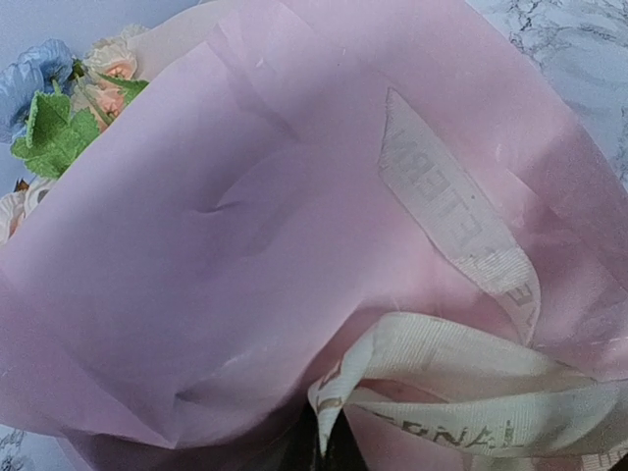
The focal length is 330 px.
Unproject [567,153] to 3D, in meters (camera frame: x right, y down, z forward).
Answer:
(0.138, -0.049, 0.145)

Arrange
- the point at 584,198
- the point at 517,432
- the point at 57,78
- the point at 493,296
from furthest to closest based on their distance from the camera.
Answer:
1. the point at 57,78
2. the point at 584,198
3. the point at 493,296
4. the point at 517,432

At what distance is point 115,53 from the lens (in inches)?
7.29

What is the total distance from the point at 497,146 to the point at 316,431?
0.15 meters

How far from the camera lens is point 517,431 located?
0.232 feet

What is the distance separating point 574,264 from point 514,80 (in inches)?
4.94

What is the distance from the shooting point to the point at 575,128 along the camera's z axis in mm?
150

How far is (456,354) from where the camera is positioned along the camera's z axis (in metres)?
0.09

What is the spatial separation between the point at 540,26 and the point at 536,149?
0.15 m

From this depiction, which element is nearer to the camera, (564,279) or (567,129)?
(564,279)

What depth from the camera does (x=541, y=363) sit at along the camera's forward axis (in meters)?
0.09

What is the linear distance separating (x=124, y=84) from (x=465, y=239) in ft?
0.77

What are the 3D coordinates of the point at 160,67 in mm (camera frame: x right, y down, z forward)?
(-119, -131, 204)

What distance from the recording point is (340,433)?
0.07 metres

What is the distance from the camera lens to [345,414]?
0.08m

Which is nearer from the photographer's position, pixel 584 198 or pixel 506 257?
pixel 506 257

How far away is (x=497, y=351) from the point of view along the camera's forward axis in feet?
0.29

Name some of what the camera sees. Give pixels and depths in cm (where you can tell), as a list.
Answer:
- cream ribbon (461, 377): 8.7 cm
- pink paper (235, 244)
